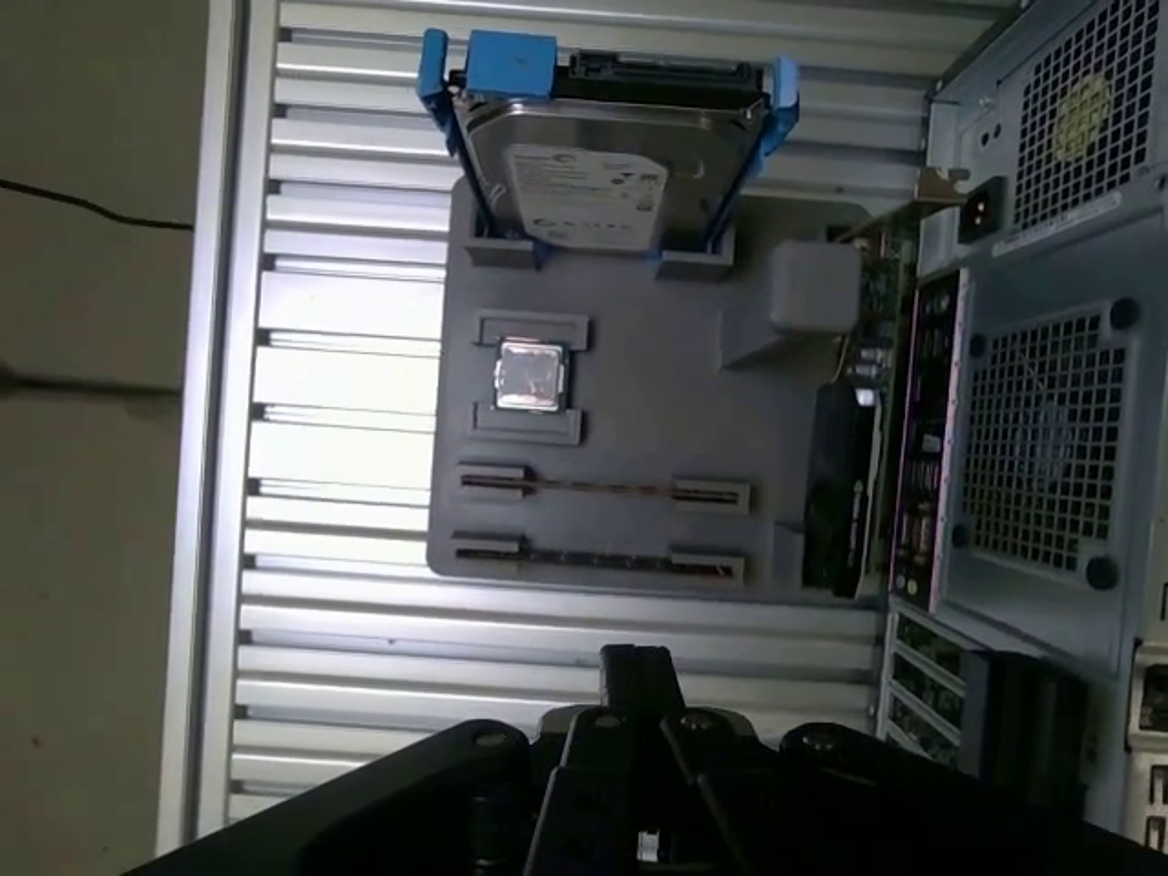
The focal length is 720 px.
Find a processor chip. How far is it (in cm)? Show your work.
Pixel: (530, 365)
Opposite edges: (495, 374), (564, 377)
Apparent size = sqrt((564 - 495)^2 + (377 - 374)^2) = 69 px
Actual size ≈ 3.4 cm
Distance = focal length * actual size / apparent size = 720 * 3.4 / 69 = 35.5 cm
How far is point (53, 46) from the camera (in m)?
1.162
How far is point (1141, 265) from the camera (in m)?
0.219
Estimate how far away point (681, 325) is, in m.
0.369
